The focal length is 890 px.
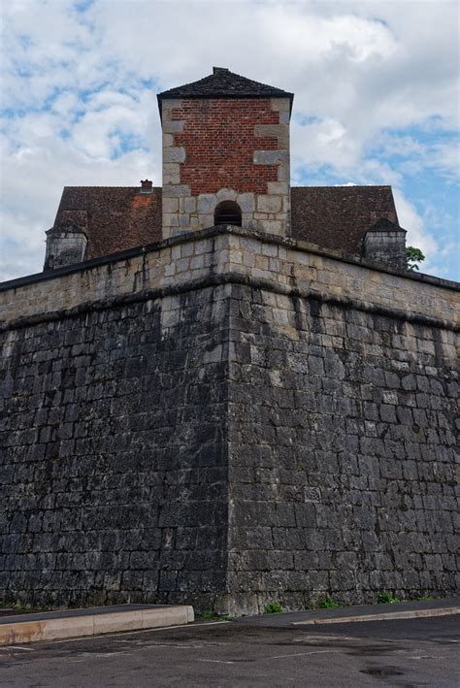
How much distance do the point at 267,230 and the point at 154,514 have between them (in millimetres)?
5911

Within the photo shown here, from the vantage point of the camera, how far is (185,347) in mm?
11031

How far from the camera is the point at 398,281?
1304 cm

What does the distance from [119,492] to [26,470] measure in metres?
2.01

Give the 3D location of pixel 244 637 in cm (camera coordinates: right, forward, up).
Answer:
(12, 749, -248)

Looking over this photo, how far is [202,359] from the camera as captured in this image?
35.3ft

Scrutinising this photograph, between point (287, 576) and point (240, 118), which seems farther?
point (240, 118)

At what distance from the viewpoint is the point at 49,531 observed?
457 inches

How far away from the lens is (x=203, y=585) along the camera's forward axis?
9578mm

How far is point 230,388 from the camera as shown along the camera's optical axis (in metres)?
10.3

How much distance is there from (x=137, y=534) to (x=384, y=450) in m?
3.51

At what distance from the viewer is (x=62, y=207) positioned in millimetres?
25500

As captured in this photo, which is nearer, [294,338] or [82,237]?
[294,338]

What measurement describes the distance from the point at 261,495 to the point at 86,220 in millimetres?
16345

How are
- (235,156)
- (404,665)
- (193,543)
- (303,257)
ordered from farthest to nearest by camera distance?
(235,156) → (303,257) → (193,543) → (404,665)

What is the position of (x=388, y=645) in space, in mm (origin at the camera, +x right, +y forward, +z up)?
(1225, 6844, -2329)

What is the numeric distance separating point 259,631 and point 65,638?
1715 millimetres

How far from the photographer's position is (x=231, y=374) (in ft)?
34.1

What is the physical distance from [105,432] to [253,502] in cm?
252

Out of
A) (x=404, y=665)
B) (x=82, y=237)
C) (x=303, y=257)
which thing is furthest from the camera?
(x=82, y=237)

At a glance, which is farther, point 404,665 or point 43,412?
point 43,412

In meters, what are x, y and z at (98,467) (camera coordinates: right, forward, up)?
(-1.69, 11.42, -1.59)

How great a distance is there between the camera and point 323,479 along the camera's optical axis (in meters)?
10.9
